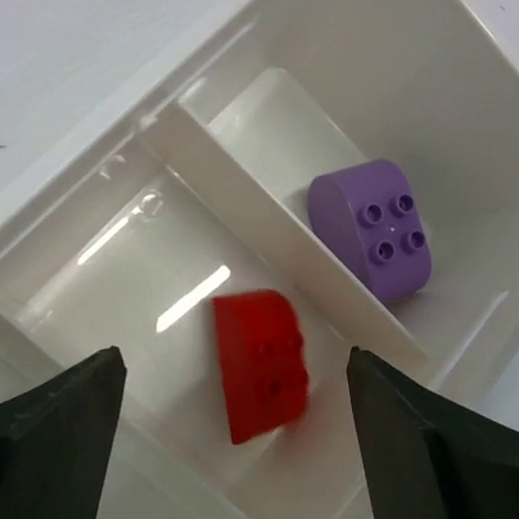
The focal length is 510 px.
If rows were numbered upward starting from the bottom edge, which of the purple brick near [387, 230] or the red brick near [262, 362] would be in a higher-numbered row? Format: JSON -> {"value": "the purple brick"}
If the picture loses rows of pixels from its bottom, does the purple brick near [387, 230] outlast the red brick near [262, 362]? Format: JSON -> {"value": "yes"}
If you ran np.flipud on the photo, which side would the purple brick near [387, 230] appear on, left or right? Format: JSON -> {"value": "right"}
Gripper shoves the purple brick near [387, 230] sideways, camera view: which way does it go, right or left? Format: JSON -> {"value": "right"}
